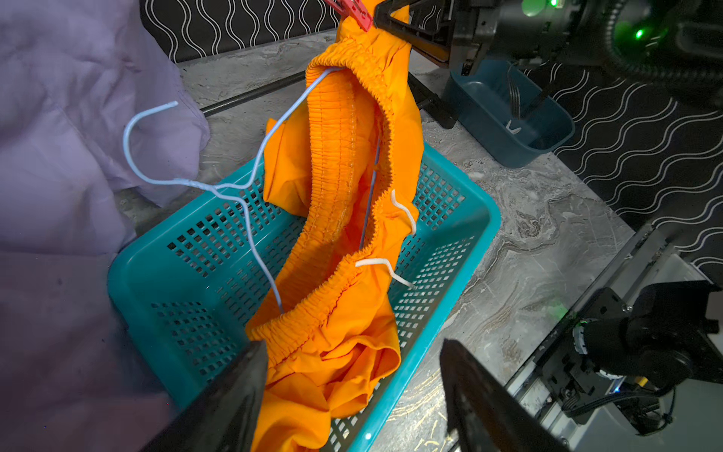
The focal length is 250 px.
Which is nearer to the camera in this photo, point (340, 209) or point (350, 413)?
point (350, 413)

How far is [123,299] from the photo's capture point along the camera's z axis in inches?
8.30

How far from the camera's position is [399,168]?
22.2 cm

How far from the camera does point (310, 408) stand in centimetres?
17.6

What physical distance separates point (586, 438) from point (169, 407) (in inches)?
18.30

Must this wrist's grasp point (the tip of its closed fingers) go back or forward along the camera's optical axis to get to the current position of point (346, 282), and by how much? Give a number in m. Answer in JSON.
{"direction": "forward", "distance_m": 0.109}

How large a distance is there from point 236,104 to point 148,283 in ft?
1.08

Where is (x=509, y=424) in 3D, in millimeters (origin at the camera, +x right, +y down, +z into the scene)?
(36, 47, 60)

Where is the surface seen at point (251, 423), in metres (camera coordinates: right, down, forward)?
(-0.034, 0.062, 0.081)

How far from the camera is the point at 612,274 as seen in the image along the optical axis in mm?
434

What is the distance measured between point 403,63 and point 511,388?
389 millimetres

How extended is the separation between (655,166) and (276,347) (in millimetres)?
680

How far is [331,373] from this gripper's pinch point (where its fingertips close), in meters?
0.13

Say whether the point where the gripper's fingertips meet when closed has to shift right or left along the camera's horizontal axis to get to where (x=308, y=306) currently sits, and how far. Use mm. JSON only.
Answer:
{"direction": "left", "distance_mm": 37}

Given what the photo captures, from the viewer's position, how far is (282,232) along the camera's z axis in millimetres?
360

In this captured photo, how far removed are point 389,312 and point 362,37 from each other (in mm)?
233

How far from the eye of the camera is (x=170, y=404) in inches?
7.40

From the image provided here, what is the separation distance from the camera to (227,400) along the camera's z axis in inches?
2.72

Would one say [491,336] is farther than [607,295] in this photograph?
No

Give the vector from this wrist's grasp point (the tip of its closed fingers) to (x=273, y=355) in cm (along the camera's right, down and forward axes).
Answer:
(-6.2, 4.7, 9.3)

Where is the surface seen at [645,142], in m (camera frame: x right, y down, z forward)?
(0.519, -0.122, 0.454)

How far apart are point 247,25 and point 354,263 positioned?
54.1 cm

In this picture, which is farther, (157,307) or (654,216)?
(654,216)

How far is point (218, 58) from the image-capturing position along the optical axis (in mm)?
503

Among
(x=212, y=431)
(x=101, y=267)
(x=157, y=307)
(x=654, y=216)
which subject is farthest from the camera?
(x=654, y=216)

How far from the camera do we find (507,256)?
413 mm

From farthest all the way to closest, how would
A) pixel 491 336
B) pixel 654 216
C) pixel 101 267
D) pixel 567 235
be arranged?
pixel 654 216, pixel 567 235, pixel 491 336, pixel 101 267
